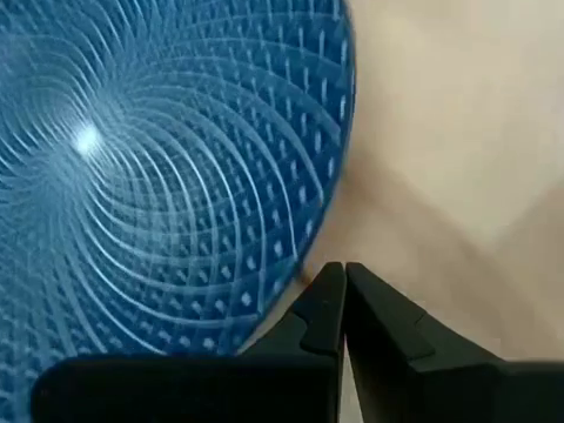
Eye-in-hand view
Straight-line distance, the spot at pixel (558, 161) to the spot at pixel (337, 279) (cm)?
6.7 cm

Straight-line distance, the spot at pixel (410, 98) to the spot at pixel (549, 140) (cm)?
4.0 cm

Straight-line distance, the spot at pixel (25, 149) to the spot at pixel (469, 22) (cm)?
17.9 cm

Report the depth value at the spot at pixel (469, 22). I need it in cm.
11.5 cm

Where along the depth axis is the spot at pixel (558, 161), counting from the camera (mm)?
97 mm

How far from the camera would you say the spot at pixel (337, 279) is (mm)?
91 mm

